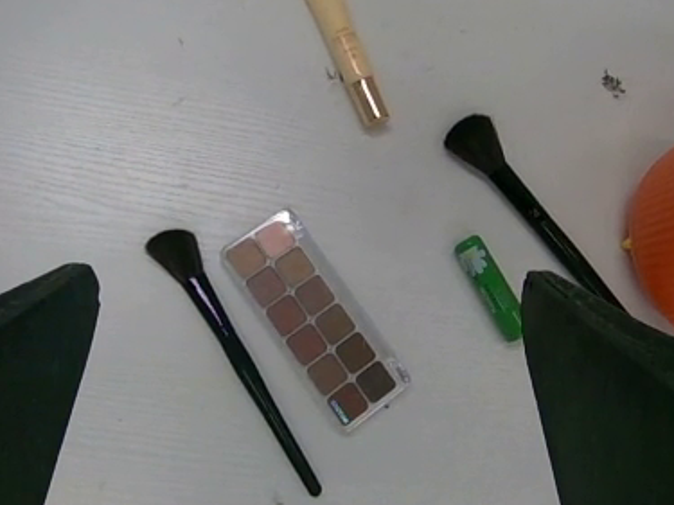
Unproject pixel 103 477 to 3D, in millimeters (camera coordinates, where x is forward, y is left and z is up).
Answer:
(395, 129, -124)

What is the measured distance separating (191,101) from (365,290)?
161mm

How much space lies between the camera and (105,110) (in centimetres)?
42.8

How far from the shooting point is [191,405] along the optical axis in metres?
0.408

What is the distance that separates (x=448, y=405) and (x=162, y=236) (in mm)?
198

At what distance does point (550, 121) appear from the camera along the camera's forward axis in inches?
18.67

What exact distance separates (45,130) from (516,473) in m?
0.352

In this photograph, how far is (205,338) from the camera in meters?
0.415

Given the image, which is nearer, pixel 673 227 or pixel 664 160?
pixel 673 227

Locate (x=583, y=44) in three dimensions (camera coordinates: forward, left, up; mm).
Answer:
(489, -175, 148)

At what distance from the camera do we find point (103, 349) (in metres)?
0.405

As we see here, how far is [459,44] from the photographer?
47.4cm

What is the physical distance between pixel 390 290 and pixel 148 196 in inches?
6.24

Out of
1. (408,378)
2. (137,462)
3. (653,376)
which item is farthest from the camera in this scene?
(408,378)

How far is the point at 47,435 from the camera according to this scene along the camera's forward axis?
0.127 metres

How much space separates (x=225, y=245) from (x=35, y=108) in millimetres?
144

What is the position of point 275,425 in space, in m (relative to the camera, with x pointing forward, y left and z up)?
(0.406, 0.035, -0.097)

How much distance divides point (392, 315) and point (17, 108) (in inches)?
10.30

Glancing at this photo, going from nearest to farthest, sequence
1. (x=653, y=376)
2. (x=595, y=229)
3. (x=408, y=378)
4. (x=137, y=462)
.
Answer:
(x=653, y=376)
(x=137, y=462)
(x=408, y=378)
(x=595, y=229)

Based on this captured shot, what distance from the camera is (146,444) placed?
0.401 meters

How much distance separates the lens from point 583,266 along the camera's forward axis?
44.9 centimetres

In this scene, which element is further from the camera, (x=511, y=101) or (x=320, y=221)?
(x=511, y=101)

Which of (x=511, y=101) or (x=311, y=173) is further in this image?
(x=511, y=101)
